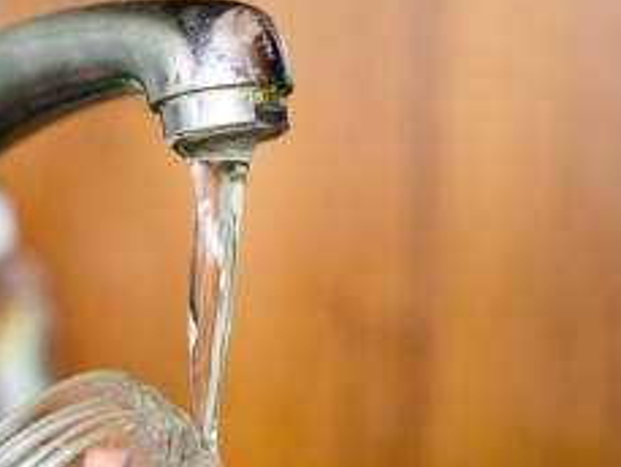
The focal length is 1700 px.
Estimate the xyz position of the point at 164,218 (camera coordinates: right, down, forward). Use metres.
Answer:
(-0.10, -0.01, 1.13)

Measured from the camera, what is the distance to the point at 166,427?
41 cm

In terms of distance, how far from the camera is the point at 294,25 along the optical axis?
1.13 m

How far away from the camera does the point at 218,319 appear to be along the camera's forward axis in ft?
1.41

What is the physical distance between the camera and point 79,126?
1.14 m

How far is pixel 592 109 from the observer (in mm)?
1110

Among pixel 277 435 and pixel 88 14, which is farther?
pixel 277 435

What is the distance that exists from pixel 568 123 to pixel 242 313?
9.6 inches

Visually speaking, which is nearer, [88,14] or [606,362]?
[88,14]

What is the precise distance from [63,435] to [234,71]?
0.11 metres

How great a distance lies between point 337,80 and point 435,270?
0.14 m

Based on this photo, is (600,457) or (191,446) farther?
(600,457)

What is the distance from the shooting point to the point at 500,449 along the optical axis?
1.12 meters

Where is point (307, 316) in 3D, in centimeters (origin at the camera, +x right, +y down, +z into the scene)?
(0, 5, 113)

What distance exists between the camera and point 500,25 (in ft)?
3.66

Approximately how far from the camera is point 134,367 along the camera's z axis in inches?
44.8

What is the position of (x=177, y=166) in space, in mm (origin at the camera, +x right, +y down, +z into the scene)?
(-88, -44, 1119)

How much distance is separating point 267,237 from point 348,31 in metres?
0.14

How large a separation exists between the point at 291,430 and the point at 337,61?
24cm

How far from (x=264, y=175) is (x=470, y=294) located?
0.16 m

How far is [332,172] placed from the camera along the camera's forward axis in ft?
3.70
